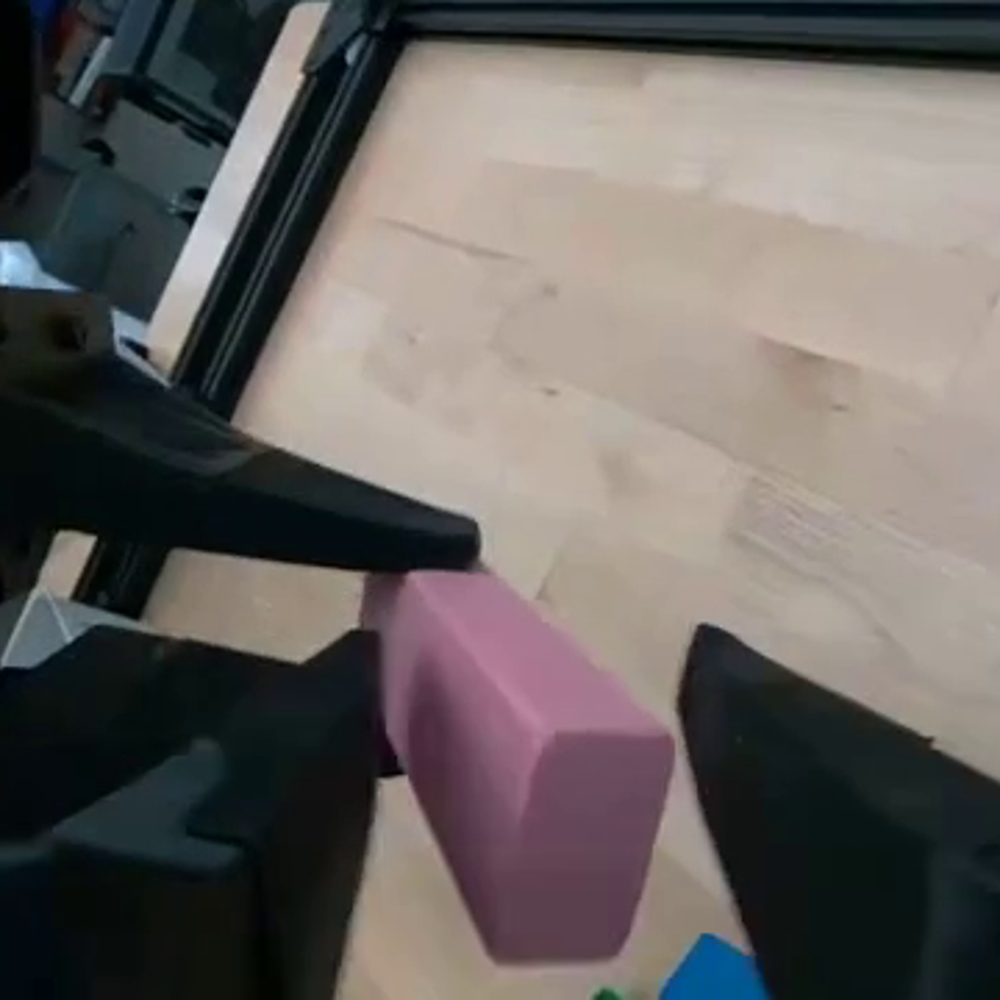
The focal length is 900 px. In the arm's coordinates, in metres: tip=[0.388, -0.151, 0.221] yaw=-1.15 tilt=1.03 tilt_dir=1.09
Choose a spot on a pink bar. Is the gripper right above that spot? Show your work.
Pink bar: at (537, 754)
Going straight down, the gripper lands at: (544, 654)
Error right in the picture ≈ 0.015 m
Error up in the picture ≈ -0.015 m
Picture right, in the arm's axes = (cos(yaw), sin(yaw)) = (cos(-1.15), sin(-1.15)) = (0.408, -0.913)
Picture up, in the arm's axes = (-sin(yaw), cos(yaw)) = (0.913, 0.408)
Move = error right * picture right + error up * picture up = 0.015 * (0.408, -0.913) + (-0.015) * (0.913, 0.408) = (-0.008, -0.020) m
Target = tip + move = (0.388, -0.151) + (-0.008, -0.020) = (0.380, -0.171) m
Length of the move = sqrt((-0.008)^2 + (-0.020)^2) = 0.022 m
Lined up (within 0.02 m)? 0.022 >= 0.02, so no
